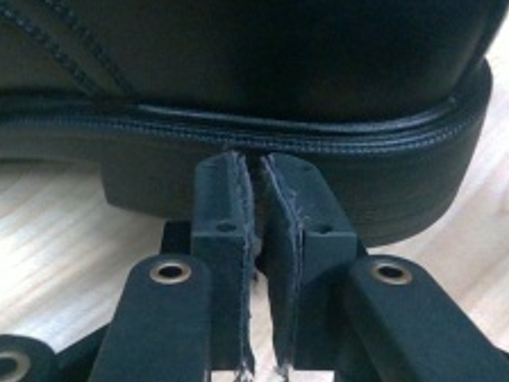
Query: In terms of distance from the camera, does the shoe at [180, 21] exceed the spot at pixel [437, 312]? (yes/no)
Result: Yes.
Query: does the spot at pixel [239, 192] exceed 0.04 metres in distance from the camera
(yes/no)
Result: Yes.
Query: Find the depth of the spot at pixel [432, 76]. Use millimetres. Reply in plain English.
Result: The spot at pixel [432, 76] sits 128 millimetres from the camera.
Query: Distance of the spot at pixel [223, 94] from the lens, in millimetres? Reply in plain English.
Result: From the lens, the spot at pixel [223, 94] is about 110 millimetres away.
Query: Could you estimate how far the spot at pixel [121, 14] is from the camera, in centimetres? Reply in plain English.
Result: The depth of the spot at pixel [121, 14] is 11.5 centimetres.
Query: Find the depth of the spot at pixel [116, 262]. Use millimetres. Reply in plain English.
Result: From the lens, the spot at pixel [116, 262] is about 164 millimetres away.
